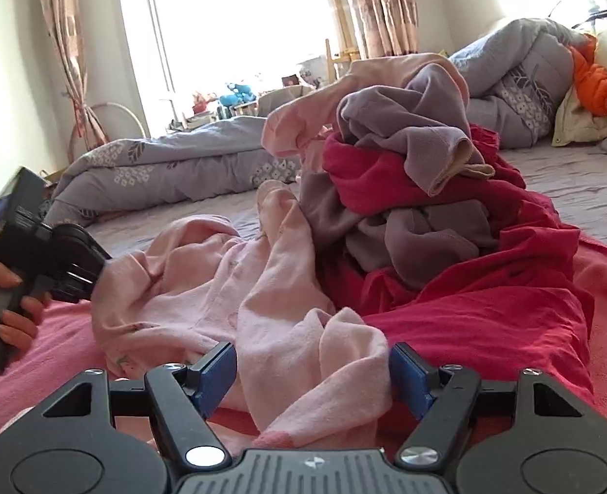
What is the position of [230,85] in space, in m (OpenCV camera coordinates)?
(-0.620, -1.367, 2.845)

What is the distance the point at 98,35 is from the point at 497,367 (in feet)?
10.08

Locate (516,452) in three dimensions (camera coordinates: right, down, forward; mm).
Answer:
(38, 36, 49)

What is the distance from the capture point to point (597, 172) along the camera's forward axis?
0.49 m

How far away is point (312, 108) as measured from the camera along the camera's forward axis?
0.43m

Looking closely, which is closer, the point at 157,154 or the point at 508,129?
the point at 508,129

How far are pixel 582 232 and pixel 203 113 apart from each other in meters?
3.03

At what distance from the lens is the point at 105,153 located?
101.4cm

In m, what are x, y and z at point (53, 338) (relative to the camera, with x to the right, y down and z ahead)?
(-0.307, 0.108, 0.360)

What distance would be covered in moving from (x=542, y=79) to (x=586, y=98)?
0.423ft

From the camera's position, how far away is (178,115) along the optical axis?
2.92 meters

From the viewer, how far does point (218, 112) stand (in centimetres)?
291.7

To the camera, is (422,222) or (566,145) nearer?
(422,222)

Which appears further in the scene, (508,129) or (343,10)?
(343,10)

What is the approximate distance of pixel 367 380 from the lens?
0.11 m

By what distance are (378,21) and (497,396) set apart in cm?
230.4

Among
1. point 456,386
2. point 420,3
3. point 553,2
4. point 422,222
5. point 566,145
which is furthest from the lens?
point 420,3

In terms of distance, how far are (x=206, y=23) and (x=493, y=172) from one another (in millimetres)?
3175

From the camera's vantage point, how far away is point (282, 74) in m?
2.72

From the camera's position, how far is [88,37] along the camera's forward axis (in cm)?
210.7

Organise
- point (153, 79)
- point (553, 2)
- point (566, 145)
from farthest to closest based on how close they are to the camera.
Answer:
point (153, 79) → point (553, 2) → point (566, 145)

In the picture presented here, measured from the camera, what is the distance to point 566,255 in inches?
7.30

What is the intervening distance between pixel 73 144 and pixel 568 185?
3.02 meters
